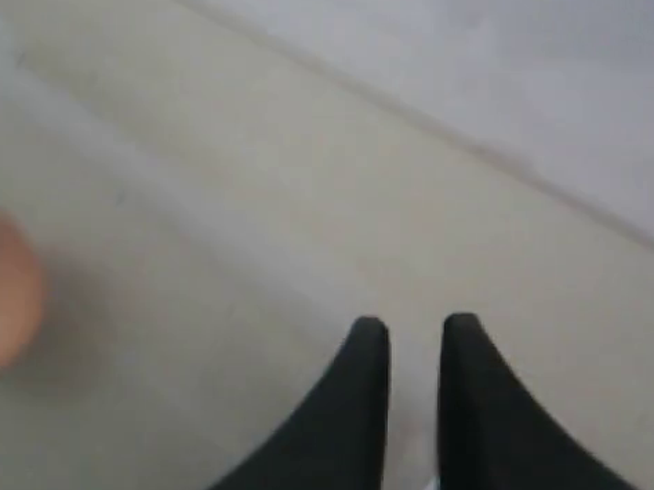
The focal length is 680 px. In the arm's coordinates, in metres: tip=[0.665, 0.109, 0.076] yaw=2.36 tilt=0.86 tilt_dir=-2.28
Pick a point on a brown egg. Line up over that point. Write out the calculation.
Brown egg: at (13, 279)
Spot straight below the gripper: (433, 430)
Gap right in the image ≈ -0.103 m
Gap up in the image ≈ 0.030 m
Image right, in the arm's axes = (cos(yaw), sin(yaw)) = (cos(2.36), sin(2.36)) = (-0.710, 0.704)
Image up, in the arm's axes = (-sin(yaw), cos(yaw)) = (-0.704, -0.710)
Move = gap right × image right + gap up × image up = -0.103 × (-0.710, 0.704) + 0.030 × (-0.704, -0.710) = (0.052, -0.094) m
Target = tip + move = (0.665, 0.109) + (0.052, -0.094) = (0.717, 0.015) m
Length of the move = √(0.052² + (-0.094)²) = 0.107 m
Lined up before the move (within 0.02 m)? 0.107 ≥ 0.02, so no
